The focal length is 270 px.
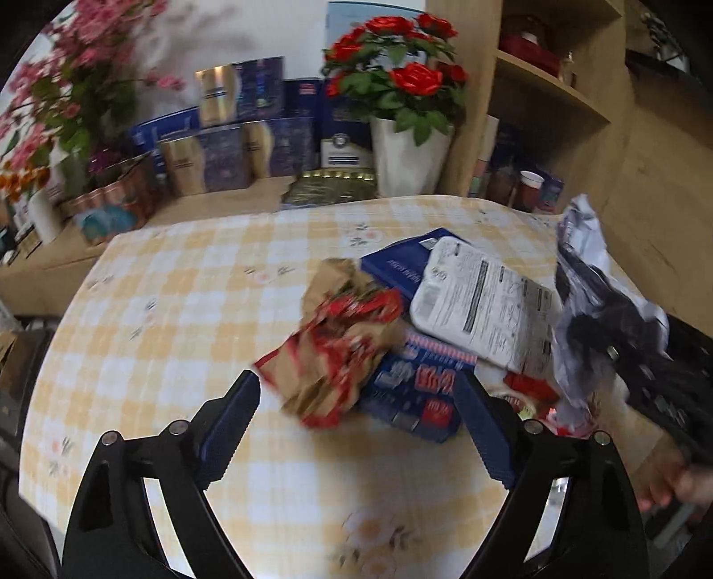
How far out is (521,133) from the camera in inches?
27.25

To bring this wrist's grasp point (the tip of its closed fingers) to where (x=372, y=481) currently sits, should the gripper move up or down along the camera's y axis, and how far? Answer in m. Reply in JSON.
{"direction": "down", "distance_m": 0.115}

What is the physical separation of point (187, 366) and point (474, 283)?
0.31m

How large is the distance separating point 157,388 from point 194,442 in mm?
230

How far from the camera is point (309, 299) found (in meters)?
0.24

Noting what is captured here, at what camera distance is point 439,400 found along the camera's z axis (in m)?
0.20

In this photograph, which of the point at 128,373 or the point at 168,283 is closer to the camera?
the point at 128,373

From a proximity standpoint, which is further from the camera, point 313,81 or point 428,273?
point 313,81

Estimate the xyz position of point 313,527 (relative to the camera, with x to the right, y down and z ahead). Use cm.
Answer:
(-3.2, 17.8, 15.4)

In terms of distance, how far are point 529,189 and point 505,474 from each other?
72.0cm

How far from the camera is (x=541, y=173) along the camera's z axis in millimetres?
618

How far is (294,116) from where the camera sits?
553mm

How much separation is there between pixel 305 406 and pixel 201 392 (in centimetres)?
12.3

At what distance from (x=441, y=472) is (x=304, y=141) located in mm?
698

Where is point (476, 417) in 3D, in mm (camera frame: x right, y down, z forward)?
(43, 43, 84)

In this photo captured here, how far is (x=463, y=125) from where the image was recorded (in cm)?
44.5

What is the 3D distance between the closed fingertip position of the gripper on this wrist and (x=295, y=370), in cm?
8.4

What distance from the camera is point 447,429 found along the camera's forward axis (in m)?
0.18

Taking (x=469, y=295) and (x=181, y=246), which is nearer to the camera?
(x=469, y=295)

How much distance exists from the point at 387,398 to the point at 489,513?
0.480 ft

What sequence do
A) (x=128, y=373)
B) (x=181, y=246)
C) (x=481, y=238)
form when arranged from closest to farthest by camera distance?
(x=128, y=373), (x=181, y=246), (x=481, y=238)

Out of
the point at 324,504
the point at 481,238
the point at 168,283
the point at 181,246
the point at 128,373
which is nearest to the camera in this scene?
the point at 324,504

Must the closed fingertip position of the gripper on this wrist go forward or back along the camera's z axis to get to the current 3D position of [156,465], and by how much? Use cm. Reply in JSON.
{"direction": "back", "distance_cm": 8.2}

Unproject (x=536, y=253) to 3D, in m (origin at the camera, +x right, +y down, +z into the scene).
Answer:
(0.343, -0.081, 0.433)

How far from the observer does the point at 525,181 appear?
0.56 meters

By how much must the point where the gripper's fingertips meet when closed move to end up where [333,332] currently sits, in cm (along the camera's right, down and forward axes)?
(-1.6, -0.8, 6.8)

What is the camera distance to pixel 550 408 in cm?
19.2
